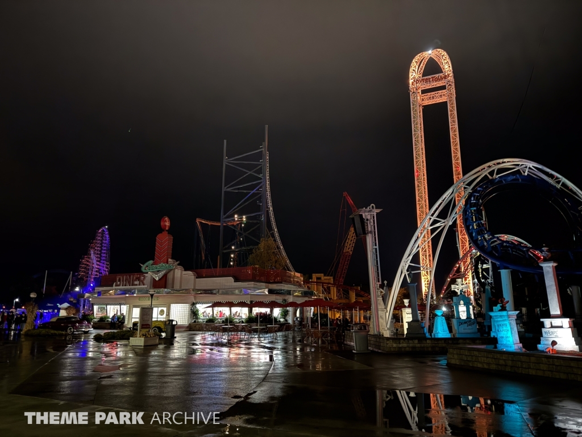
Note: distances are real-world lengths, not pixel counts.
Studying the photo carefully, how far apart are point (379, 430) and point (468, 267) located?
39910 millimetres

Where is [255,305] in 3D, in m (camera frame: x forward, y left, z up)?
(28.30, 2.48, -6.08)

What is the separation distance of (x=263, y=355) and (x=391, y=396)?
850cm

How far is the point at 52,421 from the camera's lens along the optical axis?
236 inches

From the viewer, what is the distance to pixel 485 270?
4669 centimetres

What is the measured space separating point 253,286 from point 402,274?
2131 centimetres

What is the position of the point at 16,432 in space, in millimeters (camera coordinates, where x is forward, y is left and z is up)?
(5402, 3656, -2839)

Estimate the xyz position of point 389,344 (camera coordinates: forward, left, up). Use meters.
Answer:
(16.95, -4.12, -5.26)

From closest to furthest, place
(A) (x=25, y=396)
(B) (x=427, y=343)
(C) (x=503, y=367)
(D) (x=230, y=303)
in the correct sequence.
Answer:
(A) (x=25, y=396), (C) (x=503, y=367), (B) (x=427, y=343), (D) (x=230, y=303)

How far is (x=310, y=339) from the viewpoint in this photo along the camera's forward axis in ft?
77.3

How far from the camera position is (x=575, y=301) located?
23672 mm

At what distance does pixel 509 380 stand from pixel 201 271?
118ft

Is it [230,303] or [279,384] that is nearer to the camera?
[279,384]

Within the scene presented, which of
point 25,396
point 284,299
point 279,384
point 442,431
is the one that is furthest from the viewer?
point 284,299

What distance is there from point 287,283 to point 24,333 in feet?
75.5

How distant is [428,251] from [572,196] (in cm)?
4248

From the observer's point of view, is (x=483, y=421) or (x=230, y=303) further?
(x=230, y=303)

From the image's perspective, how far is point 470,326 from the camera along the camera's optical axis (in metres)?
20.7

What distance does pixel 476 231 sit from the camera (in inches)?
823

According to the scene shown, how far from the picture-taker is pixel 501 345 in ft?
43.4

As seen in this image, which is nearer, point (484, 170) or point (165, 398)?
point (165, 398)

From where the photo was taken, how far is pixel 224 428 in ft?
18.7

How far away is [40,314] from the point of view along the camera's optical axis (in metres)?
46.0
